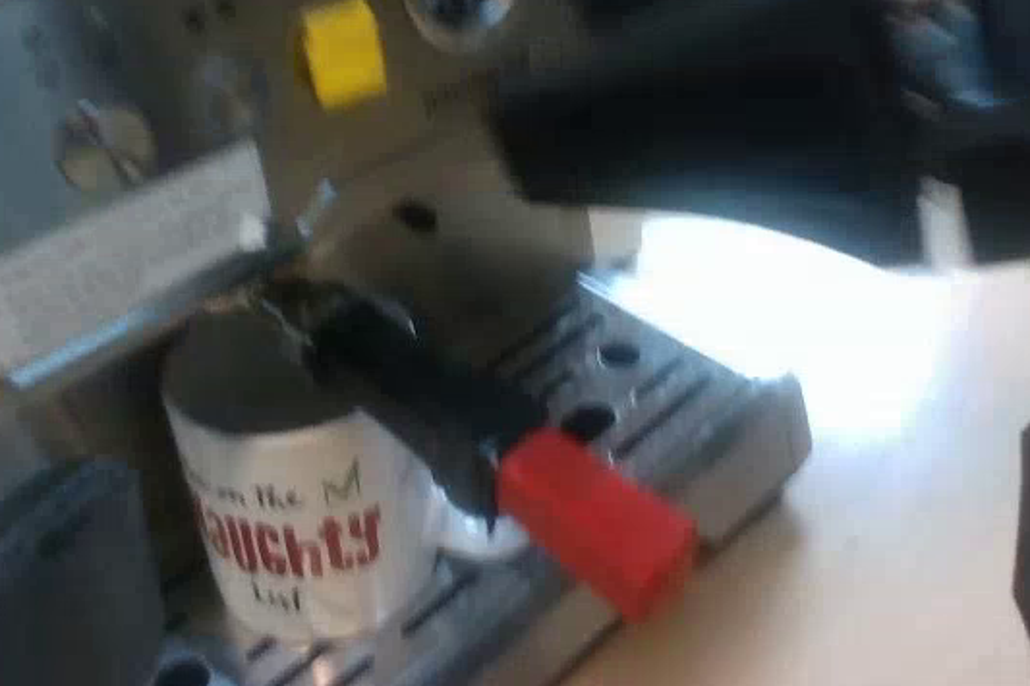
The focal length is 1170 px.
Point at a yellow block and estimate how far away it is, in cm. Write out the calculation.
Pixel: (341, 49)
Edges: (326, 2), (359, 101)
Size in the image = sqrt((359 - 326)**2 + (101 - 2)**2) = 104 px
True size ~ 2.4 cm
Depth = focal length * true size / size in the image = 1170 * 2.4 / 104 = 27.0 cm
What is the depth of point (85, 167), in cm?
23.9
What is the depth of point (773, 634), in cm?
46.2
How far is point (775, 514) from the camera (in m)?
0.512
